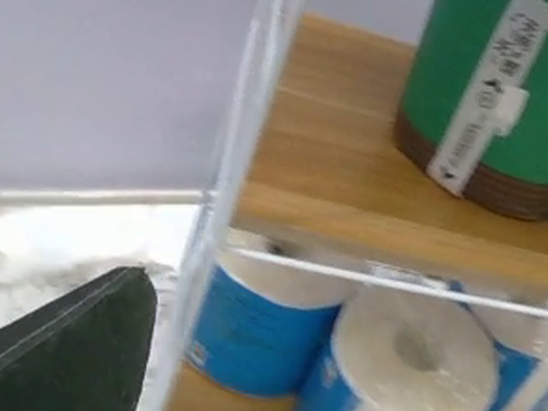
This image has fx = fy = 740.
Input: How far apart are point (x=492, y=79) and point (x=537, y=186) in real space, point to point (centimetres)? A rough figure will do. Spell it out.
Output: six centimetres
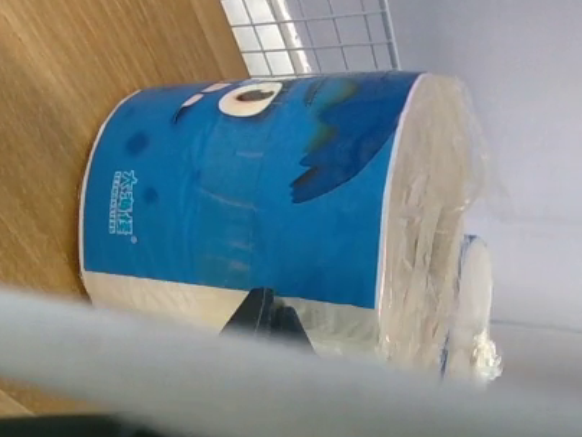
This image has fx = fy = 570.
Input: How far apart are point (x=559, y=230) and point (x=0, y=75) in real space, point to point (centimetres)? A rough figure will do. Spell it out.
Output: thirty-seven centimetres
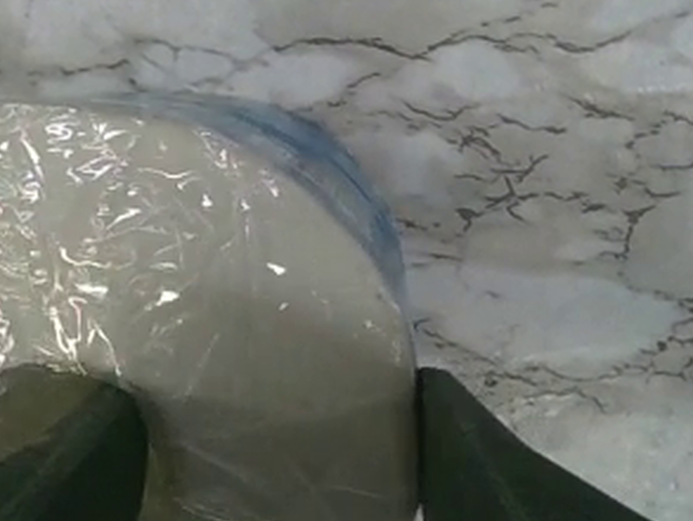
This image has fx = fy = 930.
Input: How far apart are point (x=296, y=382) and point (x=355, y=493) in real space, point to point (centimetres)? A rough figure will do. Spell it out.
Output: two centimetres
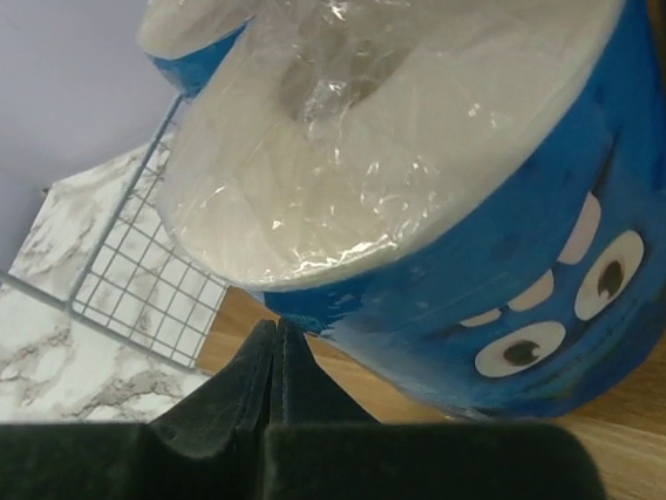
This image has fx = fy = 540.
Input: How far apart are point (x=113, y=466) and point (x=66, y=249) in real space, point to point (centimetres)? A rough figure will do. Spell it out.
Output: forty-six centimetres
